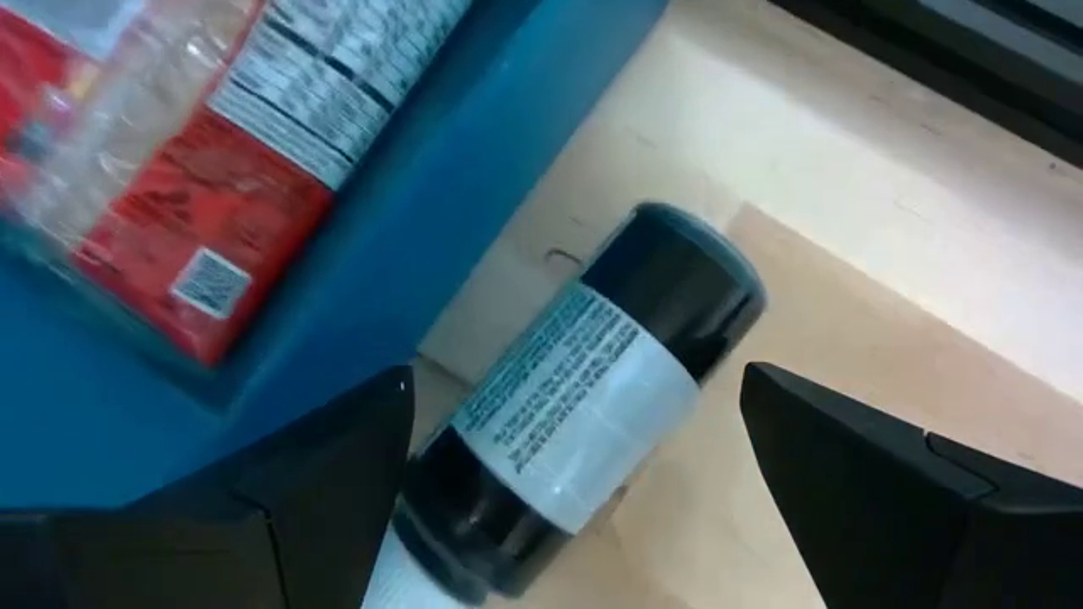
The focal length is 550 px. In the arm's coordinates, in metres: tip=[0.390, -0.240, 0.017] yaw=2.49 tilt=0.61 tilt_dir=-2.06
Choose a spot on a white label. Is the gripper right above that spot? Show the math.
White label: at (584, 398)
Going straight down, the gripper lands at: (592, 393)
Offset right in the picture ≈ -0.001 m
Offset up in the picture ≈ -0.002 m
Picture right, in the arm's axes = (cos(yaw), sin(yaw)) = (cos(2.49), sin(2.49)) = (-0.795, 0.606)
Picture up, in the arm's axes = (-sin(yaw), cos(yaw)) = (-0.606, -0.795)
Move = offset right * picture right + offset up * picture up = -0.001 * (-0.795, 0.606) + (-0.002) * (-0.606, -0.795) = (0.002, 0.001) m
Goal = tip + move = (0.390, -0.240) + (0.002, 0.001) = (0.392, -0.239) m
Length of the move = sqrt(0.002^2 + 0.001^2) = 0.002 m
Lined up (within 0.02 m)? 0.002 < 0.02, so yes
